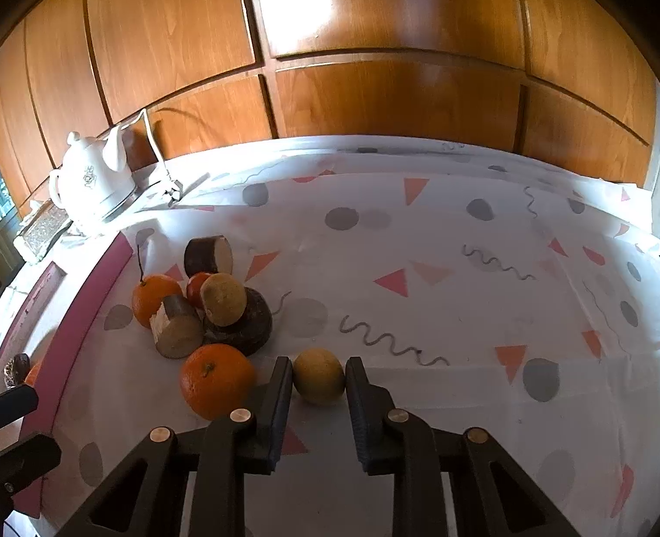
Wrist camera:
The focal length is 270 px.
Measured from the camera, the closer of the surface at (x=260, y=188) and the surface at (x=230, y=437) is the surface at (x=230, y=437).
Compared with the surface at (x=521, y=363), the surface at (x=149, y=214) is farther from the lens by 5.9 inches.
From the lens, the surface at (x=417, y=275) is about 7.3 inches away.
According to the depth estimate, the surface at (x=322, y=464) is 3.9 inches from the camera.
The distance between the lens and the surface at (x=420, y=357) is 5.4 inches.
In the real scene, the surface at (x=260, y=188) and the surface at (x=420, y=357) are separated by 8.9 inches, point to point.
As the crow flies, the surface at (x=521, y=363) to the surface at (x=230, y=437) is 6.2 inches.
